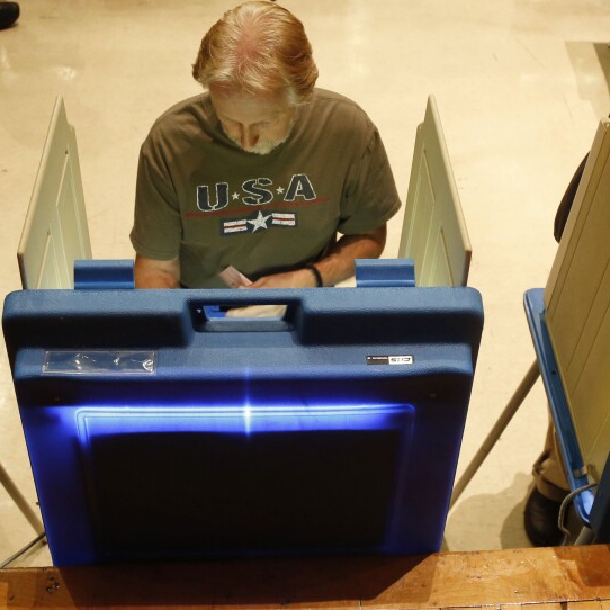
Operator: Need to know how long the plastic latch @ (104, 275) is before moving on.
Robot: approx. 0.07 m
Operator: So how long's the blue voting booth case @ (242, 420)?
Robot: approx. 0.52 m
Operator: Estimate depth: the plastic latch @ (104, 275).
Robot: approx. 1.61 m
